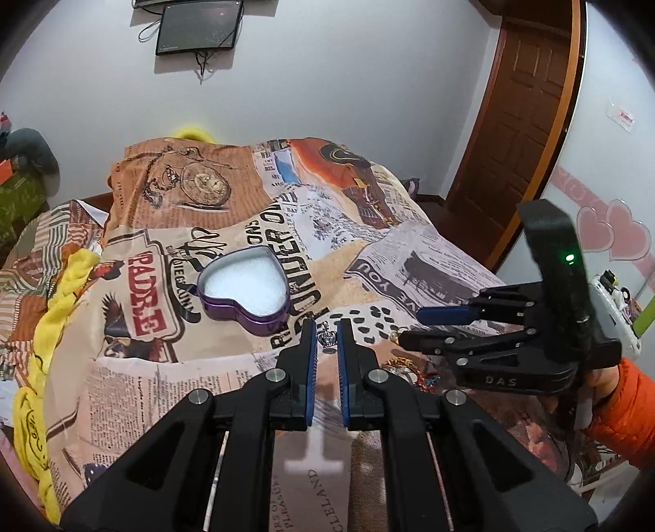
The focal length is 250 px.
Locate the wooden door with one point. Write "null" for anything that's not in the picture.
x=519, y=122
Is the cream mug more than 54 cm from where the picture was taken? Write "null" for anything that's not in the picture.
null
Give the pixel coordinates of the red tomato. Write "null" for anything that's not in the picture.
null
